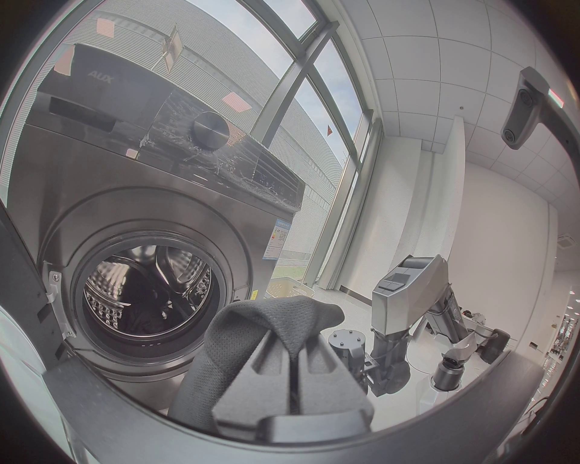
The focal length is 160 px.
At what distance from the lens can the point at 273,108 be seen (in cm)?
85.4

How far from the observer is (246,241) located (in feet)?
1.114

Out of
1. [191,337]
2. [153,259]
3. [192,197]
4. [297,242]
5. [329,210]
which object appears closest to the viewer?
[192,197]

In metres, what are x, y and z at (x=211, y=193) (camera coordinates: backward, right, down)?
(-0.243, -0.131, -0.063)

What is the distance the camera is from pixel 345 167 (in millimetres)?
2013

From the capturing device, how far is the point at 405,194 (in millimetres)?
1995

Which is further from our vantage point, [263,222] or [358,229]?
[358,229]

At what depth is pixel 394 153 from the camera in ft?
7.061

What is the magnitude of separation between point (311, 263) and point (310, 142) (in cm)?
144.3

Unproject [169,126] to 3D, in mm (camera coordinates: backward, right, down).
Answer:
(-155, -162, -143)

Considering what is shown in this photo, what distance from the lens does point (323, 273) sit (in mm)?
2106

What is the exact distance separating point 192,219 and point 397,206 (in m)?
2.544

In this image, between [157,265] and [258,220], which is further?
[157,265]

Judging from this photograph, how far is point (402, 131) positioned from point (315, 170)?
6.636 feet

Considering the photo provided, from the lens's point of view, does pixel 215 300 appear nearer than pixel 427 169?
Yes

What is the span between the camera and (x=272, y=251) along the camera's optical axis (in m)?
0.414

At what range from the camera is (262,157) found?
0.299 m

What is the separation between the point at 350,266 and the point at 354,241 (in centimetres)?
37.5

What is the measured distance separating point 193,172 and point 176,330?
0.411 meters

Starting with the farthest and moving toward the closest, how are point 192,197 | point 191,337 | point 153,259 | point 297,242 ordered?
point 297,242, point 153,259, point 191,337, point 192,197

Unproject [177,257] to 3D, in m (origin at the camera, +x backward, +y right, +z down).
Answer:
(-0.490, -0.405, 0.094)

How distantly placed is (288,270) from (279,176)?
1579mm

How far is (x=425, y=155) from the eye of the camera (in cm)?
193.6
